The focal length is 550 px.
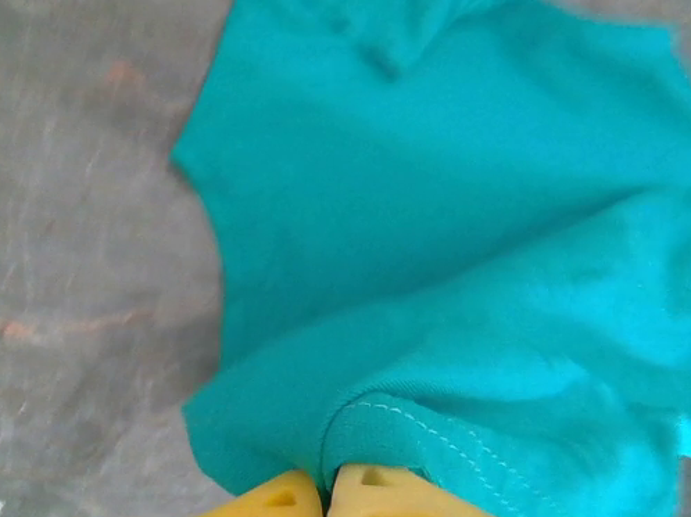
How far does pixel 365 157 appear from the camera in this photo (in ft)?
1.14

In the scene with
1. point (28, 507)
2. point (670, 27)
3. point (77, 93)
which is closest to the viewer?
point (28, 507)

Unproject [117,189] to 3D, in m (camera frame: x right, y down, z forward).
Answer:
(-0.125, -0.038, 0.294)

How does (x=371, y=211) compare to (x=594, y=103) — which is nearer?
(x=371, y=211)

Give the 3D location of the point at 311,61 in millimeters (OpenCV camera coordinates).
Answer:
(-21, -121, 341)

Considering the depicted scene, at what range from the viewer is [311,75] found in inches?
13.40

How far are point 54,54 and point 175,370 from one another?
183mm

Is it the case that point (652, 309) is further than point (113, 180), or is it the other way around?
point (652, 309)

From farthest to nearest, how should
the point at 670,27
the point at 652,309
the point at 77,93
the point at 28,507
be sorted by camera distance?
1. the point at 670,27
2. the point at 652,309
3. the point at 77,93
4. the point at 28,507

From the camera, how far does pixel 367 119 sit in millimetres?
350

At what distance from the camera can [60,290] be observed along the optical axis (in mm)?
278

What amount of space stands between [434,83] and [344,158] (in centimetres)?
8.4

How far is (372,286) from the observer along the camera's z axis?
13.07 inches

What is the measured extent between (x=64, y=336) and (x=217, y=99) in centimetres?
15.8

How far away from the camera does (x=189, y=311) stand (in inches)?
11.90

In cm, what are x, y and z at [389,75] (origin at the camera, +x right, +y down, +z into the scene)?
(2.8, -11.8, 35.8)

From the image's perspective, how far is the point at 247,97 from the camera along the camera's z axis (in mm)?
326

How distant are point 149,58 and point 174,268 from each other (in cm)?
11.9

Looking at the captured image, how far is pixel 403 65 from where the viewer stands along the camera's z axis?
35.7 cm

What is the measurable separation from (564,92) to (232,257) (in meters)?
0.27

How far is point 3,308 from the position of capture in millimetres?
268

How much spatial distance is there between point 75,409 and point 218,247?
116 mm

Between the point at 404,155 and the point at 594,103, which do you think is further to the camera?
the point at 594,103
